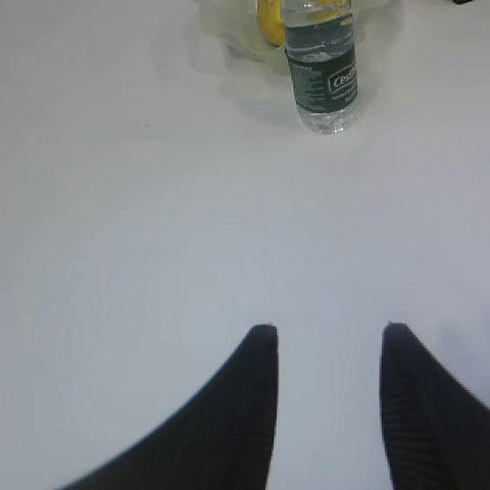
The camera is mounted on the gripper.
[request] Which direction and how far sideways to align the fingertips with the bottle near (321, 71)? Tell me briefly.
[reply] 0.3 centimeters to the left, more or less.
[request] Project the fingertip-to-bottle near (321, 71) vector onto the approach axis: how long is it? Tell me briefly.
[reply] Approx. 33.6 centimeters.
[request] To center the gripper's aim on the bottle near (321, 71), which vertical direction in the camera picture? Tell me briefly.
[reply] Move up in the image.
